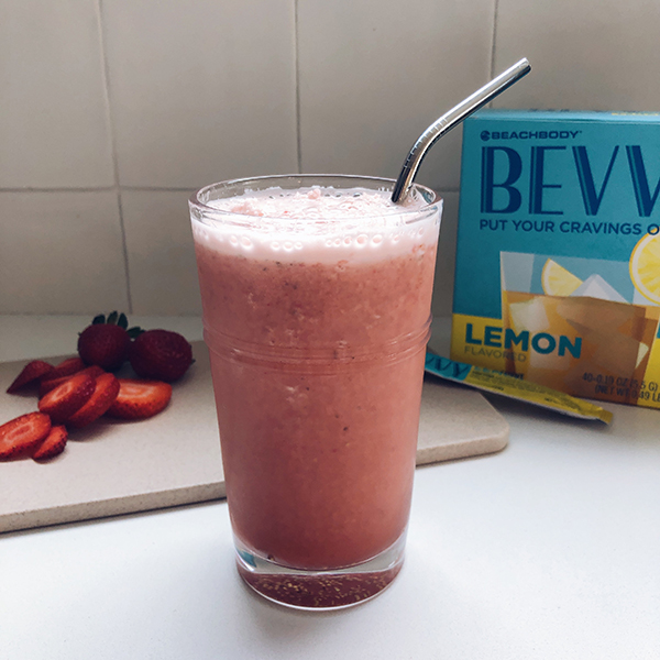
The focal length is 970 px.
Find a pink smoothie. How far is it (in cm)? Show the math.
Pixel: (319, 366)
Edge pixels: (316, 188), (319, 568)
Size in the image = sqrt((319 - 316)^2 + (568 - 188)^2) = 380 px
Real size: about 12.9 cm
Depth = focal length * real size / size in the image = 970 * 12.9 / 380 = 32.9 cm
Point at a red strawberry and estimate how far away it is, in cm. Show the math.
Pixel: (140, 398)
Edge pixels: (108, 409), (171, 391)
Size in the image = sqrt((171 - 108)^2 + (409 - 391)^2) = 66 px
Real size: about 3.1 cm
Depth = focal length * real size / size in the image = 970 * 3.1 / 66 = 45.6 cm
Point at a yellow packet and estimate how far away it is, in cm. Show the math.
Pixel: (515, 387)
Edge pixels: (427, 361), (609, 418)
Size in the image = sqrt((609 - 427)^2 + (418 - 361)^2) = 191 px
Real size: about 9.2 cm
Depth = focal length * real size / size in the image = 970 * 9.2 / 191 = 46.7 cm
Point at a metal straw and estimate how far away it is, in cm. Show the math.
Pixel: (453, 122)
Edge pixels: (392, 193), (524, 57)
Size in the image = sqrt((524 - 392)^2 + (193 - 57)^2) = 190 px
Real size: about 6.5 cm
Depth = focal length * real size / size in the image = 970 * 6.5 / 190 = 33.2 cm
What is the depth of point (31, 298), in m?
0.581
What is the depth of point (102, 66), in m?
0.525
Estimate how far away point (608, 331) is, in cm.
45.7
